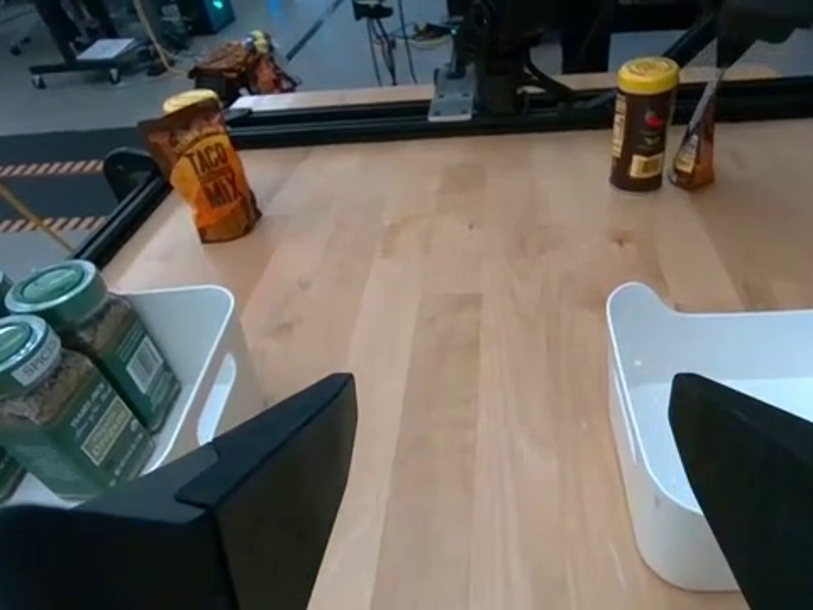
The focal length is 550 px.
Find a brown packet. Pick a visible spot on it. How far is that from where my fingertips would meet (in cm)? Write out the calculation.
Where the fingertips would meet: pixel (512, 406), depth: about 11.0 cm
Brown packet: pixel (188, 141), depth: about 45.9 cm
Ahead = object depth - fingertip depth = 45.9 - 11.0 = 34.9 cm
Right of the fingertips: about -24.0 cm
Down from the fingertips: about -16.2 cm
Straight-line distance = sqrt(ahead^2 + right^2 + down^2) = sqrt(34.9^2 + (-24.0)^2 + (-16.2)^2) = 45.3 cm
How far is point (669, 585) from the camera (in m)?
0.255
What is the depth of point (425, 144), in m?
0.629
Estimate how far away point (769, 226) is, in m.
0.456
